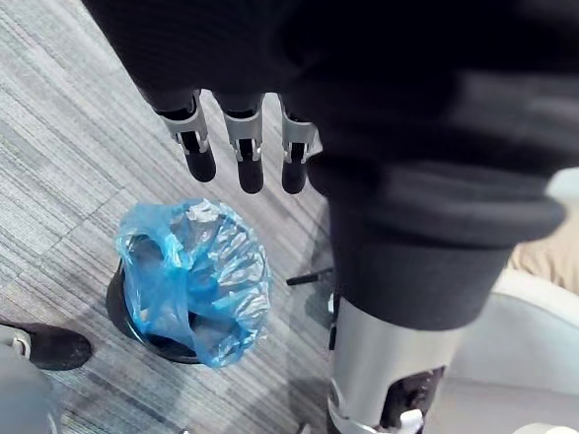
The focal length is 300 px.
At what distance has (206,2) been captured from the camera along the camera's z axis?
0.188ft

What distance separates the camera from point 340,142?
6.5 cm

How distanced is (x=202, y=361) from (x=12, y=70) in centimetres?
64.6

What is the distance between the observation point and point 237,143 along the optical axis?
15.3cm

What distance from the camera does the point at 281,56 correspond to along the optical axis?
0.205 ft

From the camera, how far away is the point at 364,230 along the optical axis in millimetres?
65

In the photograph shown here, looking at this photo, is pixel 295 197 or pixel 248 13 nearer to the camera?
pixel 248 13

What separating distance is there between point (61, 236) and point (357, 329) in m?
0.658

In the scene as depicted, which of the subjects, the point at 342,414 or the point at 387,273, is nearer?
the point at 387,273

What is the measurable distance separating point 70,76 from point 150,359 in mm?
592

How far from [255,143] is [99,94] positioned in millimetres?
666

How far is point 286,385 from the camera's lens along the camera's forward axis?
737 millimetres

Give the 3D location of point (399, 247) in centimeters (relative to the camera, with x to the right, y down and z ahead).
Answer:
(2.3, 0.6, 6.2)

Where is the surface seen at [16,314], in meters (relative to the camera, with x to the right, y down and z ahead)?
(-0.453, 0.162, 0.512)

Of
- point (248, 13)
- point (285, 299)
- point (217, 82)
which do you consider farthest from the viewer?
point (285, 299)

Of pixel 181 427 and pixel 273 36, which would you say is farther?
pixel 181 427

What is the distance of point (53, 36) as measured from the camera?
64.3 centimetres

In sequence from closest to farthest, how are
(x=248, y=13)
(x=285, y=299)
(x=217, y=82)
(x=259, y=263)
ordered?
(x=248, y=13), (x=217, y=82), (x=259, y=263), (x=285, y=299)

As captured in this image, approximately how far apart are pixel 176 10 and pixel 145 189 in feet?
2.174

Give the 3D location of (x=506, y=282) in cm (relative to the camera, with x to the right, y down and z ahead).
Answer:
(33.3, 10.1, 43.7)

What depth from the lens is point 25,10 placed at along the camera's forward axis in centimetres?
62.9

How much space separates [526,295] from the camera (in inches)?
17.31

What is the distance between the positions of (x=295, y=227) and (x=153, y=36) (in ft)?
2.693
